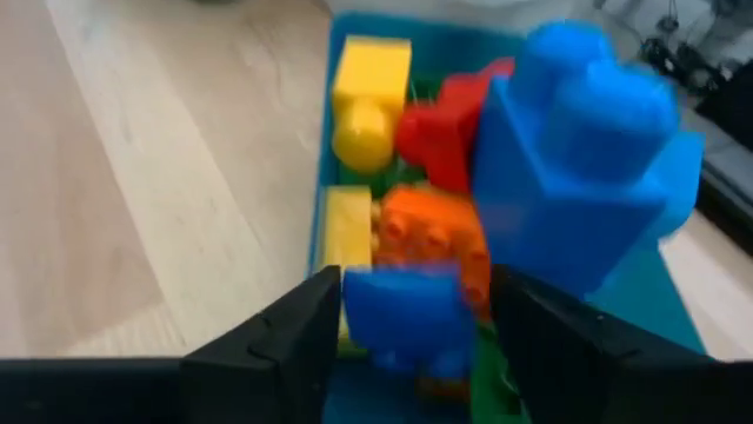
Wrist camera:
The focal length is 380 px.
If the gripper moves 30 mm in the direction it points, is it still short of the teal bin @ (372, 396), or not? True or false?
false
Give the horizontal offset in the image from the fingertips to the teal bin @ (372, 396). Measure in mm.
Something like 13 mm left.
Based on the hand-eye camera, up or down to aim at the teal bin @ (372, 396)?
Direction: down.
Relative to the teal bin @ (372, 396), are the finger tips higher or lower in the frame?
In the frame, the finger tips appear higher than the teal bin @ (372, 396).
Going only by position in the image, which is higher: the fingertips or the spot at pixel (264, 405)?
The fingertips are higher in the image.
